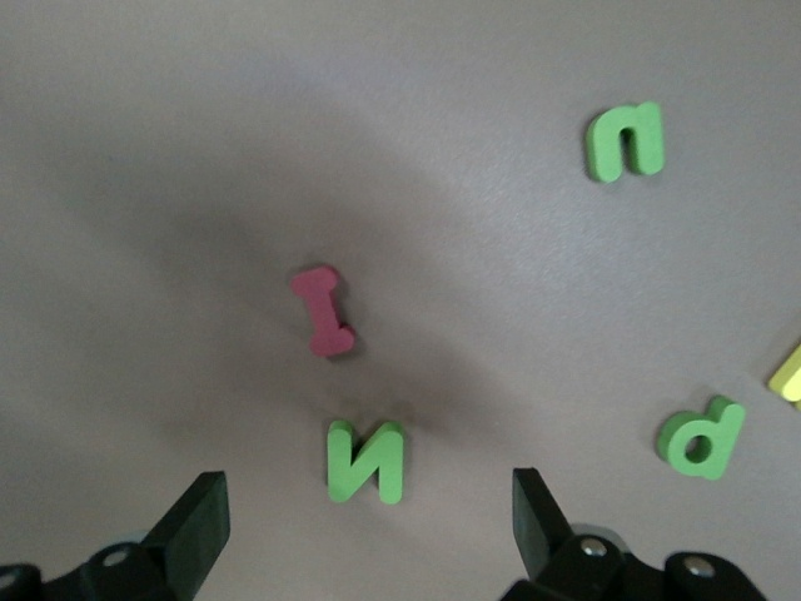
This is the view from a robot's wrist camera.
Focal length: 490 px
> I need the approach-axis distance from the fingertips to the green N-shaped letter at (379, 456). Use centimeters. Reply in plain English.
Looking down the gripper's axis, the fingertips are behind the green N-shaped letter at (379, 456) by 2.3 cm.
